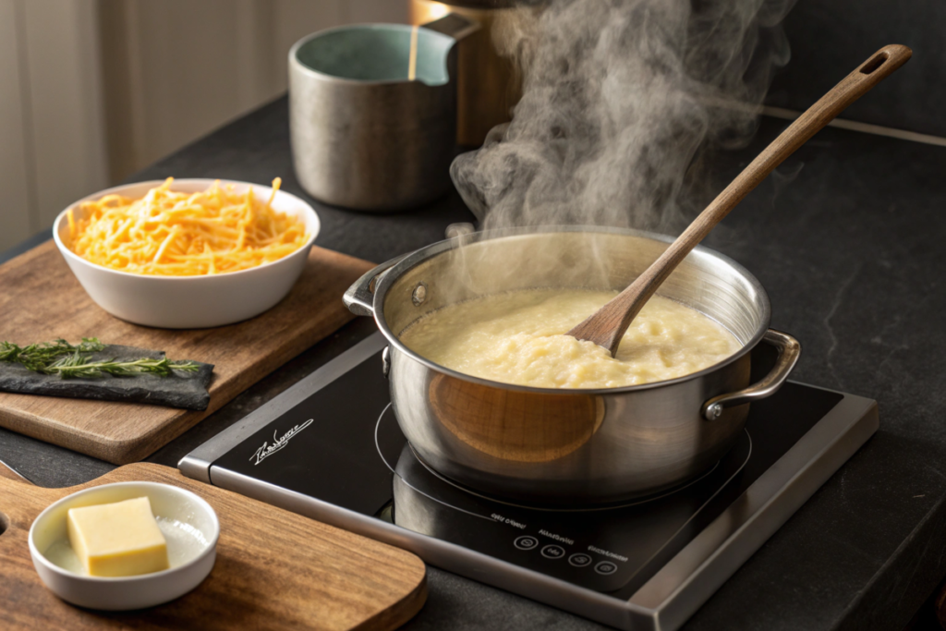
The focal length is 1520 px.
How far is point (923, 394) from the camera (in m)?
0.96
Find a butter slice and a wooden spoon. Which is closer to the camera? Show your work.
Butter slice: pixel (117, 539), depth ≈ 73.8 cm
Wooden spoon: pixel (733, 194), depth ≈ 88.1 cm
Depths: 73.8 < 88.1
Closer to the camera: butter slice
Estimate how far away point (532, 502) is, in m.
0.81
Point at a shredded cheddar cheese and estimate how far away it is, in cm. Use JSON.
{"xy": [185, 231], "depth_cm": 101.2}
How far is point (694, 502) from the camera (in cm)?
82.4
